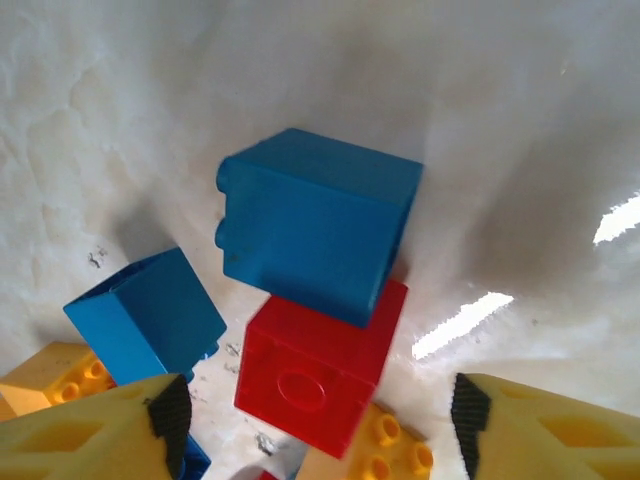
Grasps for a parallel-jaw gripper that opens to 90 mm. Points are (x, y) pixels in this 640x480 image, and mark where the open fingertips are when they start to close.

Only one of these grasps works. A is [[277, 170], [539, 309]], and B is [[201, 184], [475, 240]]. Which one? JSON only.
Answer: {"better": "B", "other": "finger_hits_object"}

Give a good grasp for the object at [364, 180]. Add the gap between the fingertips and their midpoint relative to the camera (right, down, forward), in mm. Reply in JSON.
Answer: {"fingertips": [[201, 221], [466, 319]], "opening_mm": 81, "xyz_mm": [1, 6, 110]}

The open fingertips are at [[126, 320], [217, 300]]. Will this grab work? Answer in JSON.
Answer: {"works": true}

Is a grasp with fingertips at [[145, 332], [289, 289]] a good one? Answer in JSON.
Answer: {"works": false, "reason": "blocked"}

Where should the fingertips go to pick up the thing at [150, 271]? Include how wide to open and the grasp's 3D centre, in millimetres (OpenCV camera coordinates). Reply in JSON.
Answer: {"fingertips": [[95, 238], [230, 381]], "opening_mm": 76, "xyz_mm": [-61, 27, 154]}

